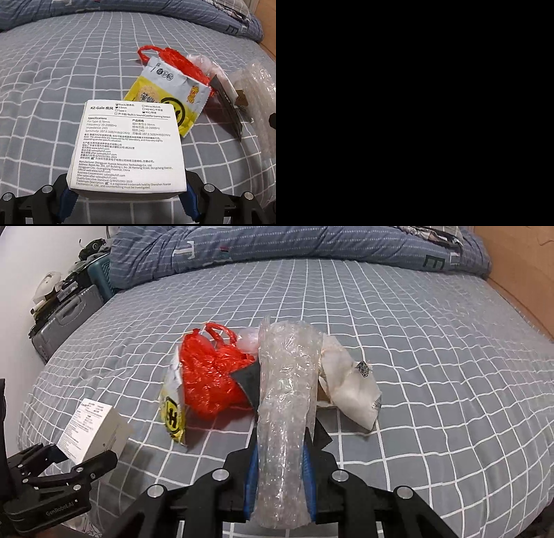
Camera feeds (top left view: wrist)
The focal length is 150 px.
### Compare the depth of the black card @ (227, 105) and the spot at (128, 205); which is closer to the camera?
That would be the spot at (128, 205).

### Compare the depth of the spot at (11, 98) and the white earphone box @ (128, 147); which is closer to the camera?
That would be the white earphone box @ (128, 147).

### Compare the depth of the spot at (130, 81) and the spot at (109, 115); which is closer to the camera?
That would be the spot at (109, 115).

### Compare the depth of the spot at (9, 102) and the spot at (82, 164); which is closer to the camera?
That would be the spot at (82, 164).

